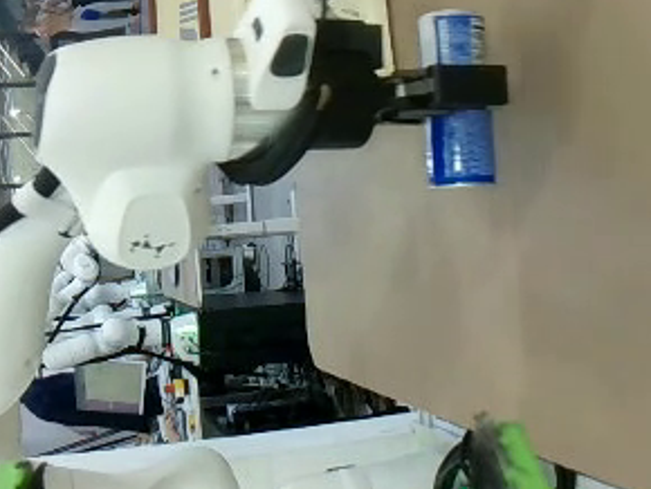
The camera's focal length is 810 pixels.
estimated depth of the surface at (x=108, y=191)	518 mm.
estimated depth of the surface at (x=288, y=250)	3964 mm.
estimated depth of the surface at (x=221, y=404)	3336 mm.
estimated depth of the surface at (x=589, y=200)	557 mm.
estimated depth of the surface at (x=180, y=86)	508 mm.
